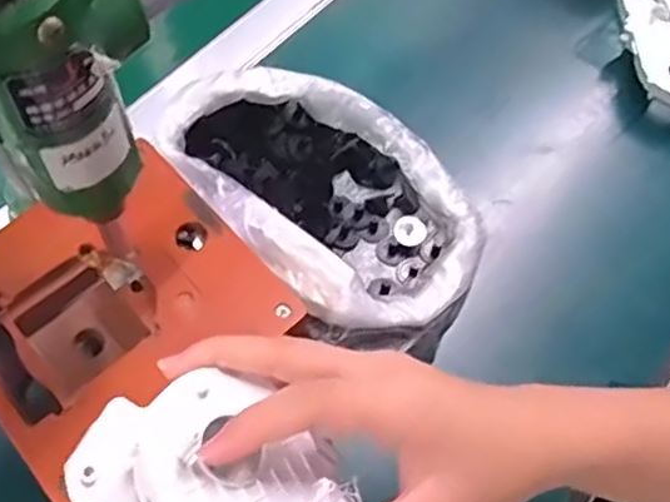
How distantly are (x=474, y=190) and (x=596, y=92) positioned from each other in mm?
125

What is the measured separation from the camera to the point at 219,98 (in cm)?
45.3

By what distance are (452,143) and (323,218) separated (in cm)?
11.9

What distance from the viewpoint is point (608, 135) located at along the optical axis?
0.519m

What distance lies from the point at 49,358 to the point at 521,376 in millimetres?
267

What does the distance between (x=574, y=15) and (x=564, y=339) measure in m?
0.280

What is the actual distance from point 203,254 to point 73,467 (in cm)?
15.6

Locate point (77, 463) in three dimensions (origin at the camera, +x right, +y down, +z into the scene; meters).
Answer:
(-0.091, 0.075, 0.248)

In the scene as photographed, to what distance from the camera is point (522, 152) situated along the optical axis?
0.514m

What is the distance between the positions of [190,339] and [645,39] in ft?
1.290

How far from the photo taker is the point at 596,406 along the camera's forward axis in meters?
0.318

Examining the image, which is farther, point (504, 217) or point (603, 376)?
point (504, 217)

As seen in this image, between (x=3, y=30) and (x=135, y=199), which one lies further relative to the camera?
(x=135, y=199)

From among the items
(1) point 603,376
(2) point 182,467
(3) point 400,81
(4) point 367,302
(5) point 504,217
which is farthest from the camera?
(3) point 400,81

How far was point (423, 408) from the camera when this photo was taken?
269mm

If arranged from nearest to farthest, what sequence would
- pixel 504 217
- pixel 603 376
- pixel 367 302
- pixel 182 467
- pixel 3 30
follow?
pixel 3 30
pixel 182 467
pixel 367 302
pixel 603 376
pixel 504 217

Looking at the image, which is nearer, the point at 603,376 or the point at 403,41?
the point at 603,376

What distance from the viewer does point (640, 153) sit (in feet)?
1.689

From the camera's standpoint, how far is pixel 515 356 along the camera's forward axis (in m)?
0.435

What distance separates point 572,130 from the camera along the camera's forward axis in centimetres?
51.8

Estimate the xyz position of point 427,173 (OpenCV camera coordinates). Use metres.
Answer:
(0.060, -0.051, 0.476)

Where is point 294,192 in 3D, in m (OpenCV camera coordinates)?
(-0.026, -0.038, 0.467)

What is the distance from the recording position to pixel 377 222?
0.472 metres
